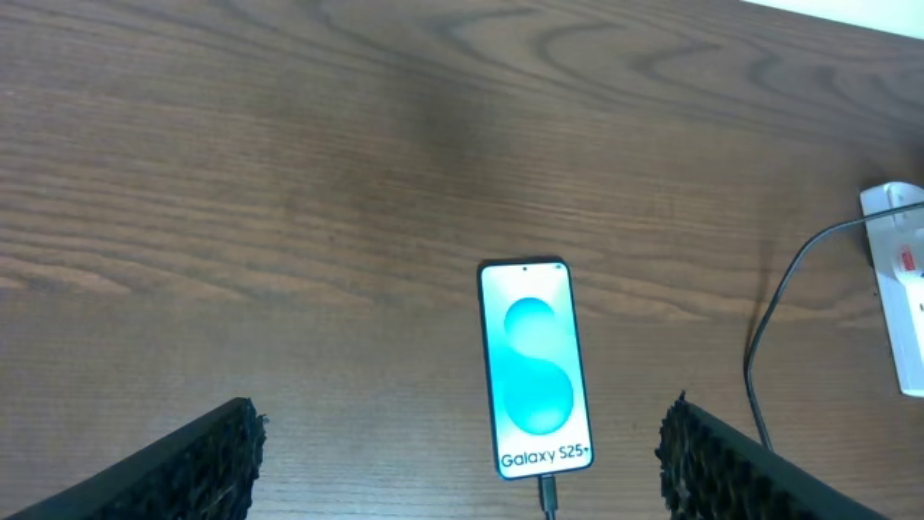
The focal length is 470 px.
The sideways correction needed to align the end effector with the phone is 5 cm right.
The forward offset of the phone from the gripper's fingertips along the approach axis is 20 cm.
